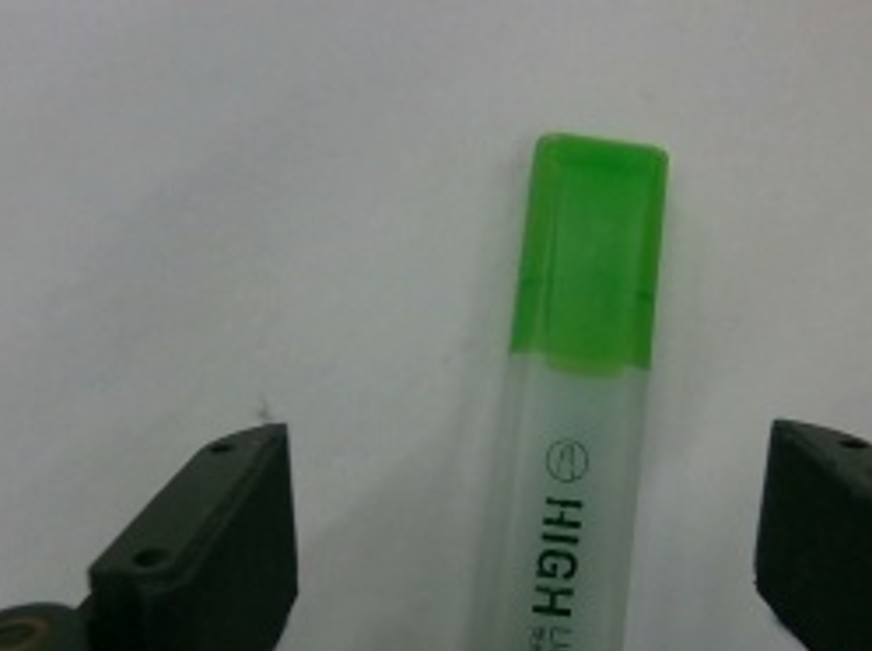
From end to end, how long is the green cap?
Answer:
1.6 inches.
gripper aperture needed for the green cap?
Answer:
0.9 inches.
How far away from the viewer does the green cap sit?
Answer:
5.1 inches.
